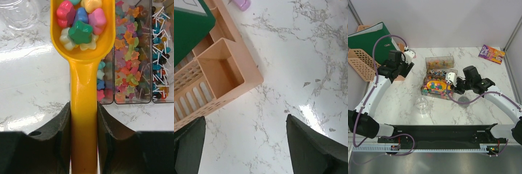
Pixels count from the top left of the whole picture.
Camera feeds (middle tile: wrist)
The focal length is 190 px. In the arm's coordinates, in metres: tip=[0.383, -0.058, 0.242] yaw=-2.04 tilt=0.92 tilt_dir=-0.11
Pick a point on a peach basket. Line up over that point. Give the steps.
Peach basket: pixel (210, 80)
Where the gripper would land: (298, 101)
Gap right in the image: about -0.135 m
Gap up in the image: about 0.038 m
Image right, in the arm's axes = (cos(yaw), sin(yaw)) = (cos(-2.04), sin(-2.04)) = (-0.452, -0.892)
Image up, in the arm's axes = (-sin(yaw), cos(yaw)) = (0.892, -0.452)
Move = gap right * image right + gap up * image up = -0.135 * (-0.452, -0.892) + 0.038 * (0.892, -0.452) = (0.095, 0.103) m
Target = tip + move = (0.383, -0.058) + (0.095, 0.103) = (0.478, 0.045) m
Distance to move = sqrt(0.095^2 + 0.103^2) = 0.140 m
Lined up before the move (within 0.02 m)? 0.140 >= 0.02, so no
